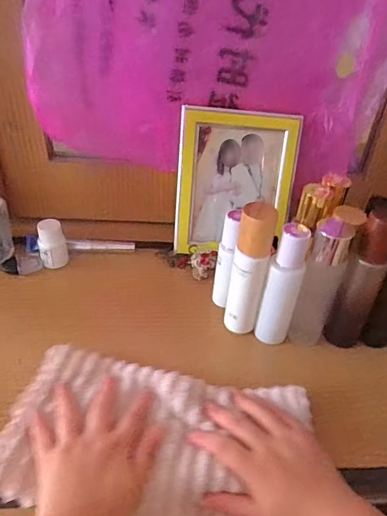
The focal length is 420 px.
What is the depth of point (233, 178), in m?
0.608
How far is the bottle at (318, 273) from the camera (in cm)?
51.0
